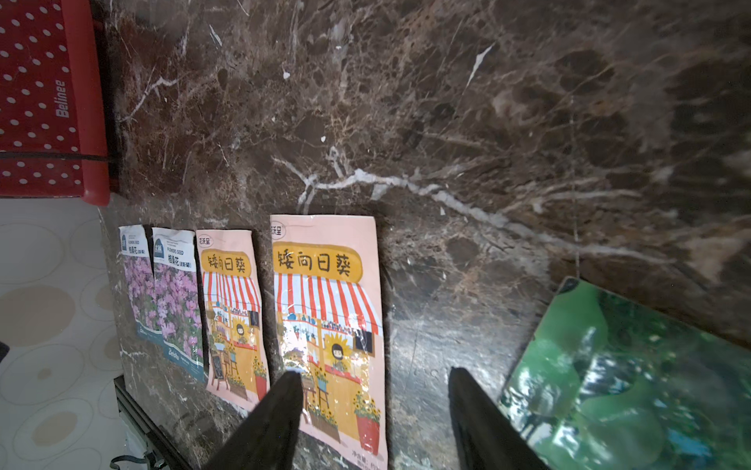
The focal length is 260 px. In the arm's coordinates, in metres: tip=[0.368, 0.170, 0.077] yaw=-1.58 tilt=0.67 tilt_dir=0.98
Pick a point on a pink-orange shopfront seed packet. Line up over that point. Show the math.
Pink-orange shopfront seed packet: pixel (327, 281)
Going straight down, the gripper lands at: (437, 318)
Gap right in the image ≈ -0.081 m
Gap up in the image ≈ 0.008 m
Image right, in the arm's axes = (cos(yaw), sin(yaw)) = (cos(-1.58), sin(-1.58)) = (-0.009, -1.000)
Image up, in the arm's axes = (-sin(yaw), cos(yaw)) = (1.000, -0.009)
Move = gap right × image right + gap up × image up = -0.081 × (-0.009, -1.000) + 0.008 × (1.000, -0.009) = (0.009, 0.081) m
New position = tip + move = (0.368, 0.170) + (0.009, 0.081) = (0.377, 0.251) m
Distance to move = √(0.009² + 0.081²) = 0.081 m
Lined up before the move (within 0.02 m)? 0.081 ≥ 0.02, so no
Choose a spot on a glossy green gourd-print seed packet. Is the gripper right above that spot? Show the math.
Glossy green gourd-print seed packet: pixel (627, 392)
Going straight down, the gripper lands at: (437, 318)
Gap right in the image ≈ 0.078 m
Gap up in the image ≈ -0.007 m
Image right, in the arm's axes = (cos(yaw), sin(yaw)) = (cos(-1.58), sin(-1.58)) = (-0.009, -1.000)
Image up, in the arm's axes = (-sin(yaw), cos(yaw)) = (1.000, -0.009)
Move = gap right × image right + gap up × image up = 0.078 × (-0.009, -1.000) + (-0.007) × (1.000, -0.009) = (-0.008, -0.078) m
New position = tip + move = (0.368, 0.170) + (-0.008, -0.078) = (0.360, 0.092) m
Distance to move = √((-0.008)² + (-0.078)²) = 0.078 m
Lined up (within 0.02 m)? 0.078 ≥ 0.02, so no
